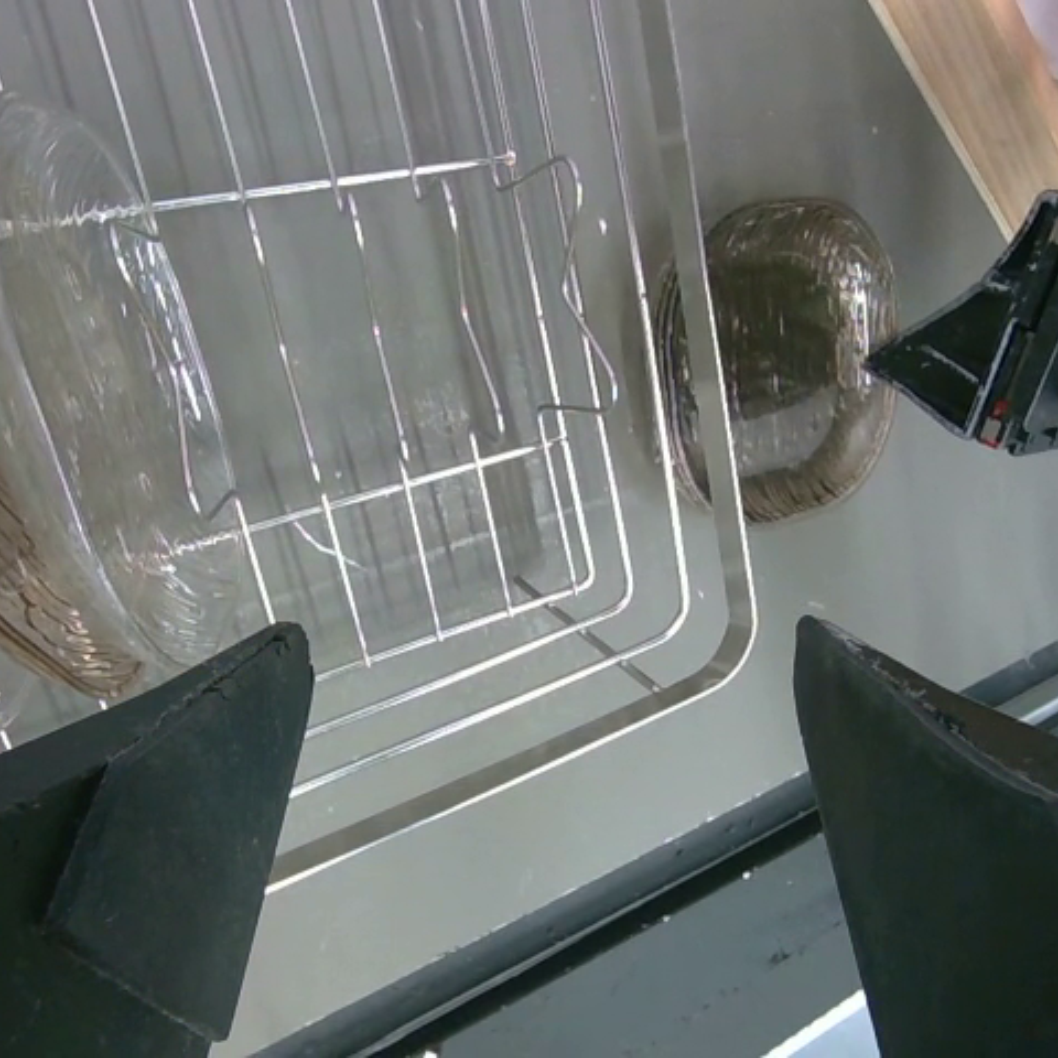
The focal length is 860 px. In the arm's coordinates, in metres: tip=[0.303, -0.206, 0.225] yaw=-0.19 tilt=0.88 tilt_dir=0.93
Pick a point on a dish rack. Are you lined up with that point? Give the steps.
Dish rack: at (415, 199)
Where the gripper would land if lowered vertically: (305, 531)
Offset right in the picture: about 0.045 m
Offset up in the picture: about 0.128 m
Picture right, in the arm's axes = (cos(yaw), sin(yaw)) = (cos(-0.19), sin(-0.19)) = (0.982, -0.189)
Picture up, in the arm's axes = (-sin(yaw), cos(yaw)) = (0.189, 0.982)
Move = offset right * picture right + offset up * picture up = 0.045 * (0.982, -0.189) + 0.128 * (0.189, 0.982) = (0.068, 0.117) m
Goal = tip + move = (0.303, -0.206) + (0.068, 0.117) = (0.371, -0.089) m
Length of the move = sqrt(0.068^2 + 0.117^2) = 0.135 m
Lined up (within 0.02 m)? 0.135 >= 0.02, so no
